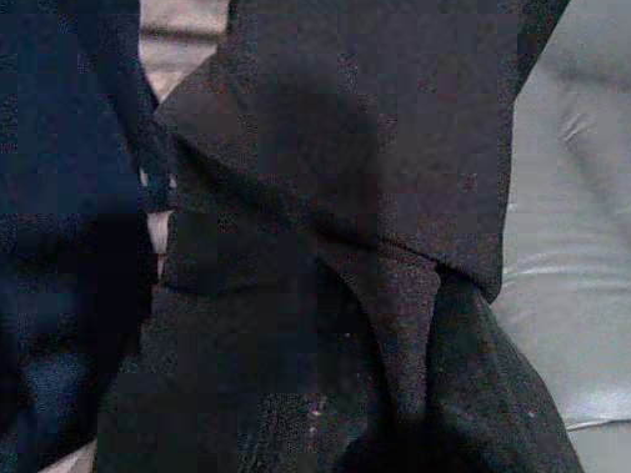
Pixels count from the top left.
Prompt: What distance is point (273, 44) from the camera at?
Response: 3.3 inches

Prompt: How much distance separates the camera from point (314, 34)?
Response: 3.3 inches

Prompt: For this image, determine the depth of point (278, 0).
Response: 3.3 inches

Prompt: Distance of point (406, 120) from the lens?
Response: 3.1 inches

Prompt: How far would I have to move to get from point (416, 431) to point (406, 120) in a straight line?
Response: 1.8 inches

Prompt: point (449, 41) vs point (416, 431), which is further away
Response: Point (449, 41)

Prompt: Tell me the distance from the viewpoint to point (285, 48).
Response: 3.3 inches

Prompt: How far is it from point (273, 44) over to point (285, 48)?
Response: 0.1 inches

